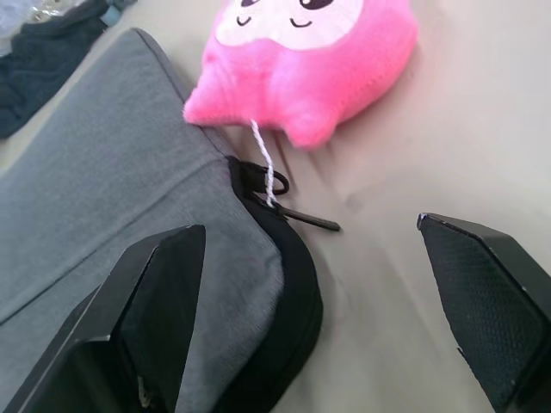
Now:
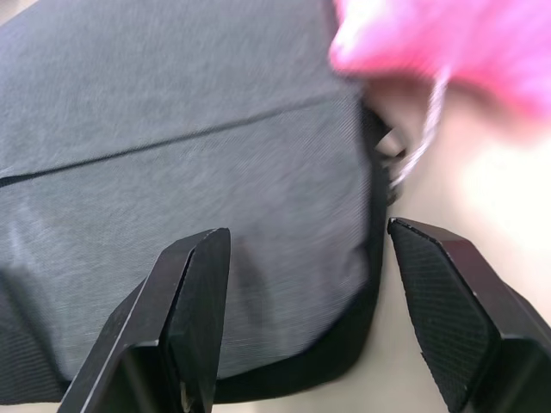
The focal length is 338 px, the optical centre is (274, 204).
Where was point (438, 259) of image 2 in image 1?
on the gripper
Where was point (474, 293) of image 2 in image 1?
on the gripper
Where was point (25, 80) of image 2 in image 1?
out of view
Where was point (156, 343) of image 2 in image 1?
on the gripper
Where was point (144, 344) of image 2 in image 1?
on the gripper
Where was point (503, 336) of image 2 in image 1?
on the gripper
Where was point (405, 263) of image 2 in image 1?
on the gripper
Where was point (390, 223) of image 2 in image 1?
on the gripper
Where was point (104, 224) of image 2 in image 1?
out of view
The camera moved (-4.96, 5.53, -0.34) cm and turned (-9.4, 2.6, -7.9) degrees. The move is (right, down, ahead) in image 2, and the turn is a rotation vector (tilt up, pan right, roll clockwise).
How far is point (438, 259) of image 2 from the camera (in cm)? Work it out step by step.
In image 1: it moves with the camera, so can't triangulate
Depth ≈ 7.1 cm
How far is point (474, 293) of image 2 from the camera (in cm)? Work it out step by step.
In image 1: it moves with the camera, so can't triangulate
Depth ≈ 6.1 cm
